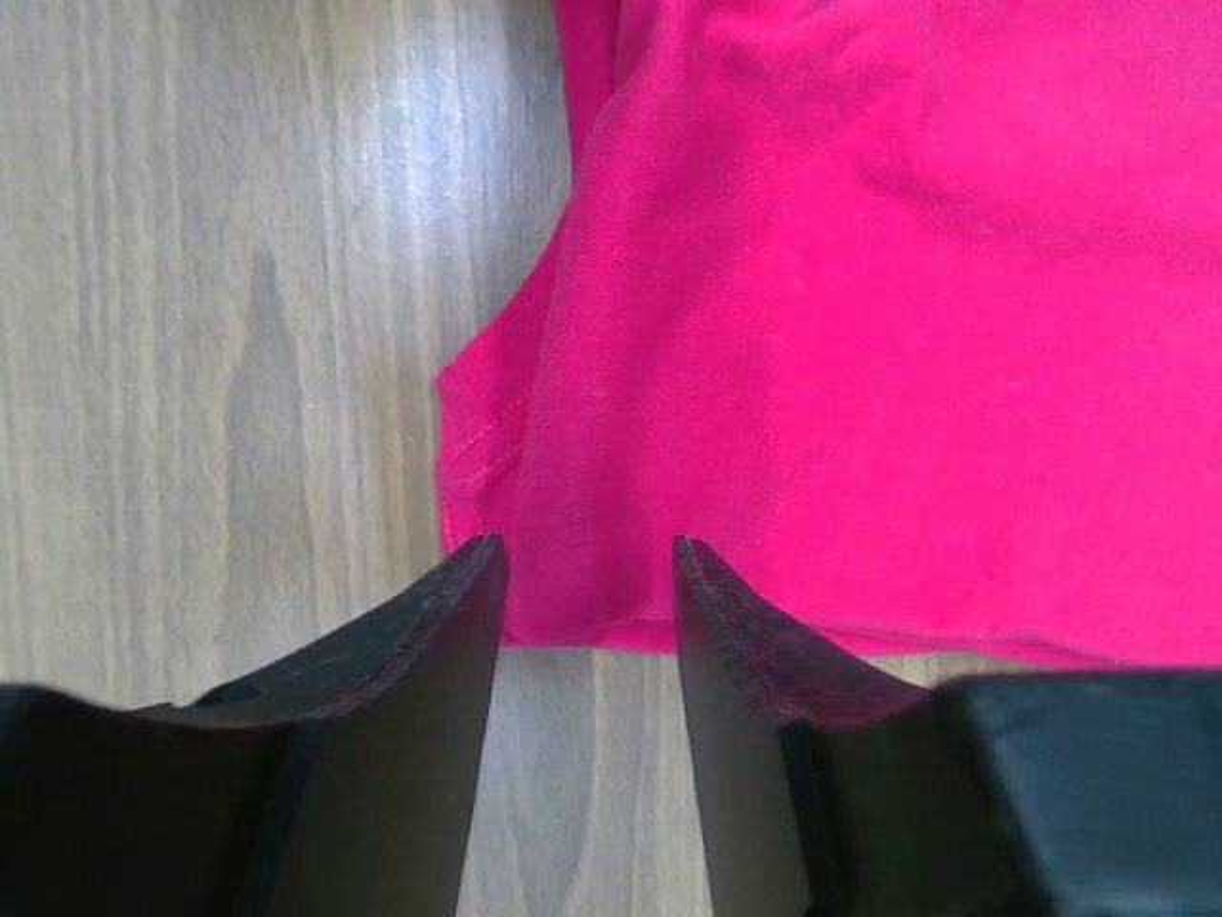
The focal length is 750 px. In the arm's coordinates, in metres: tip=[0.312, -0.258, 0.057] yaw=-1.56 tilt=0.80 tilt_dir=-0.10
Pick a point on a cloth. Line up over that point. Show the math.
Cloth: pixel (863, 323)
Where the gripper would land: (580, 533)
Offset right in the image ≈ 0.070 m
Offset up in the image ≈ 0.047 m
Image right, in the arm's axes = (cos(yaw), sin(yaw)) = (cos(-1.56), sin(-1.56)) = (0.011, -1.000)
Image up, in the arm's axes = (-sin(yaw), cos(yaw)) = (1.000, 0.011)
Move = offset right · image right + offset up · image up = 0.070 · (0.011, -1.000) + 0.047 · (1.000, 0.011) = (0.048, -0.069) m
Goal = tip + move = (0.312, -0.258) + (0.048, -0.069) = (0.360, -0.327) m
Distance to move = √(0.048² + (-0.069)²) = 0.084 m
Lined up to begin with (within 0.02 m)? 0.084 ≥ 0.02, so no
